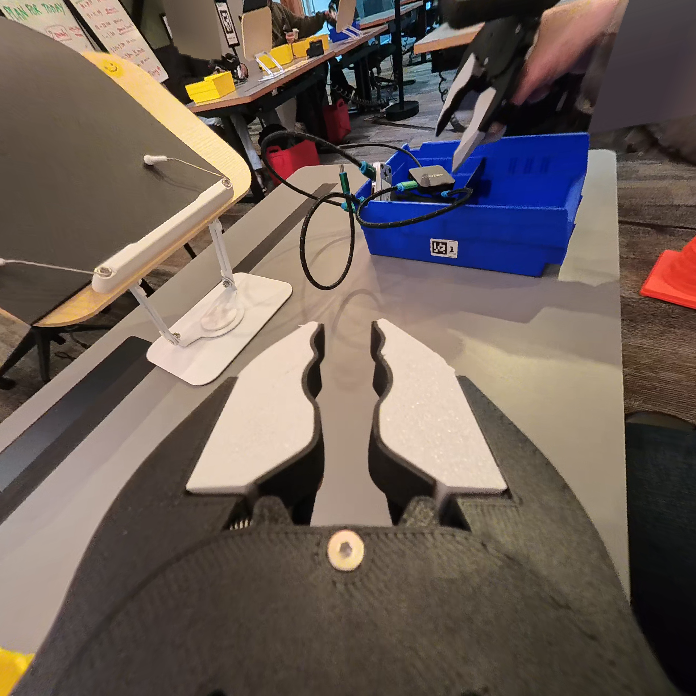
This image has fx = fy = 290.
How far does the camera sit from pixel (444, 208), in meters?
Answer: 0.355 meters.
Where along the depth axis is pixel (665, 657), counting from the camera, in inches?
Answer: 8.8 inches.
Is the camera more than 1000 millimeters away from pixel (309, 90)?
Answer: Yes.
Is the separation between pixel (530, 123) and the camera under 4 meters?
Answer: Yes.
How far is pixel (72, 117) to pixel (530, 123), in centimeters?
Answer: 295.9 centimeters.
